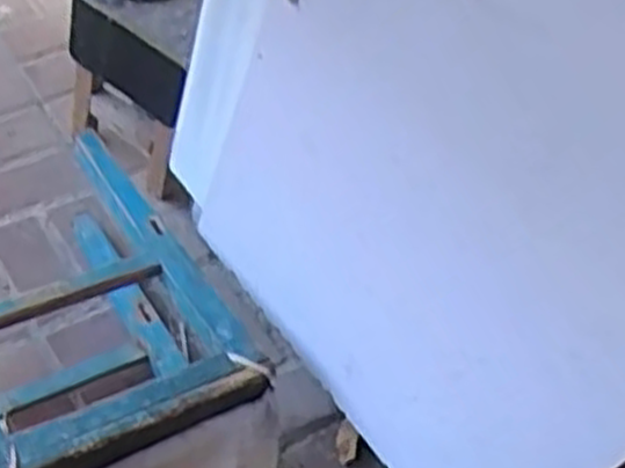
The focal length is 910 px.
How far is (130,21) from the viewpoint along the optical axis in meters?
1.291

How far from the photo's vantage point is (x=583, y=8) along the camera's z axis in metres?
0.717

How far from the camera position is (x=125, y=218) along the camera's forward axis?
1.190 meters

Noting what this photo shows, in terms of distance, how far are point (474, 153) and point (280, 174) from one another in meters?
0.275

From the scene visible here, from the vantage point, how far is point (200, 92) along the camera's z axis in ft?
3.872

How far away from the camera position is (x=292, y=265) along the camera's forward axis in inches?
44.41

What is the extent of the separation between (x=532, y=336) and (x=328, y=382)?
0.300m

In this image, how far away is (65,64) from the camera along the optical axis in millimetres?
1577

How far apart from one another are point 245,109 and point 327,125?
11.8 cm

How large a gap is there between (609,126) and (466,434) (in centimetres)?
35.5

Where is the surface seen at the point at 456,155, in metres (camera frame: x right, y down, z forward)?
(0.117, -0.065, 0.884)

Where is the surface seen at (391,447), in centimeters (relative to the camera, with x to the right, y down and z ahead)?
(8.2, 23.8, 104.6)

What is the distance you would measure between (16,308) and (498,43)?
55.6 centimetres

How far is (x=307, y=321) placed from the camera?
44.16 inches

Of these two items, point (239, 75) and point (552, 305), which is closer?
point (552, 305)

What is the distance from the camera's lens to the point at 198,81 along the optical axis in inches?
46.27

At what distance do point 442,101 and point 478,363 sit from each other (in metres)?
0.251

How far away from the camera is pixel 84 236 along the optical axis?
133.7 centimetres

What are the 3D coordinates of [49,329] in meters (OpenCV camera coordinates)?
(-0.367, 0.131, 1.245)
